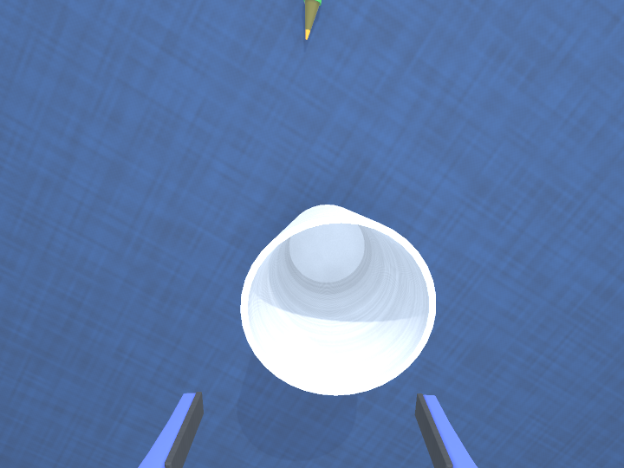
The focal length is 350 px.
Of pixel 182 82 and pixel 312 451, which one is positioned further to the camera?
pixel 312 451

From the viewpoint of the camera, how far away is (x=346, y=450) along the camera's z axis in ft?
0.958

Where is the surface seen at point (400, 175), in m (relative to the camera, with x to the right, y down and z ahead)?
(0.060, -0.039, 0.237)

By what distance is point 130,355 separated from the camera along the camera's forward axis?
0.269 m

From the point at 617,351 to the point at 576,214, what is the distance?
0.119m

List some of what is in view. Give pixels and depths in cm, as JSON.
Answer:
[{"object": "cup", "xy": [337, 302], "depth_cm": 22.6}]

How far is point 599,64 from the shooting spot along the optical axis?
22.1 cm

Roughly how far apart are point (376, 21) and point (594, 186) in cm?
18.3

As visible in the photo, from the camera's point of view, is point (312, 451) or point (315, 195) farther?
point (312, 451)

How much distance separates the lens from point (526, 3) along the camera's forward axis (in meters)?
0.213

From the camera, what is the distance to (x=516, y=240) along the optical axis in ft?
0.817

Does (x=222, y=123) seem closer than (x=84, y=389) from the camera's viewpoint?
Yes

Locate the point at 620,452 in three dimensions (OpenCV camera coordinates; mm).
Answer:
(258, 183, 295)

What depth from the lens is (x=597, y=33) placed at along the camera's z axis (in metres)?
0.217

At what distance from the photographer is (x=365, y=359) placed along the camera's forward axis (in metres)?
0.174

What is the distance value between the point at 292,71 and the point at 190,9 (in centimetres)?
7.0

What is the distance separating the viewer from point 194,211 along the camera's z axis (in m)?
0.242

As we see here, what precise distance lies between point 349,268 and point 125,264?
0.522 feet
